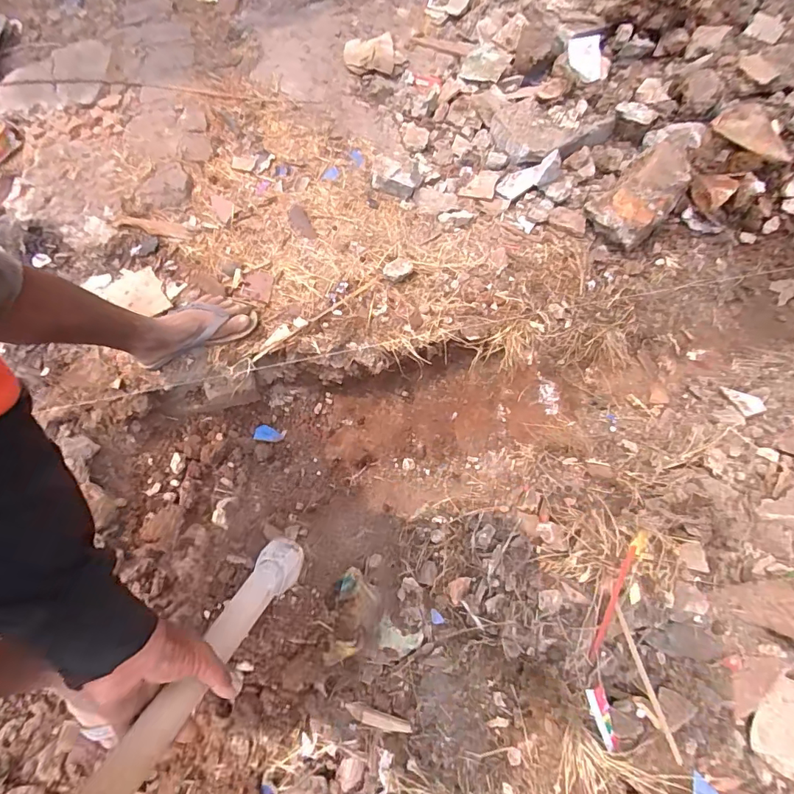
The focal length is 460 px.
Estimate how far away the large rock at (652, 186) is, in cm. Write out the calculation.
Endpoints: (705, 127), (601, 233)
Physical span ≈ 35.9 cm
Span in the image = √((705 − 601)² + (233 − 127)²) = 148 px
Distance = focal length × physical span / span in the image = 460 × 35.9 / 148 = 111.6 cm
